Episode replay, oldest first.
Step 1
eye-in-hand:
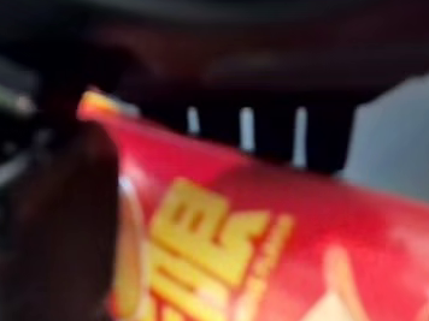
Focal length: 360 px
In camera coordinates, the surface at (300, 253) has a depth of 73 millimetres.
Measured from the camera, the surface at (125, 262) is 89 millimetres away.
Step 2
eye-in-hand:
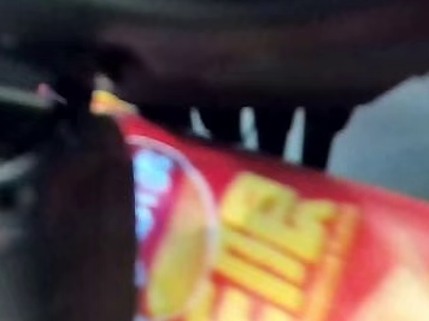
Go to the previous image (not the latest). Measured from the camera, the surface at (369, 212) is 73 millimetres away.
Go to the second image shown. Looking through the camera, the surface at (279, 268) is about 74 millimetres away.
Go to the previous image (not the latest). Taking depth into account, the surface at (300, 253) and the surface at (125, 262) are 42 millimetres apart.
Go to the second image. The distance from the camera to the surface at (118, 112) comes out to 109 millimetres.
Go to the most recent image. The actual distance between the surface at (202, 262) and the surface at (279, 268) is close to 18 millimetres.
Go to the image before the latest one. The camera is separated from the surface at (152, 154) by 95 millimetres.
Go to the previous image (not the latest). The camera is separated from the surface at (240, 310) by 75 millimetres.
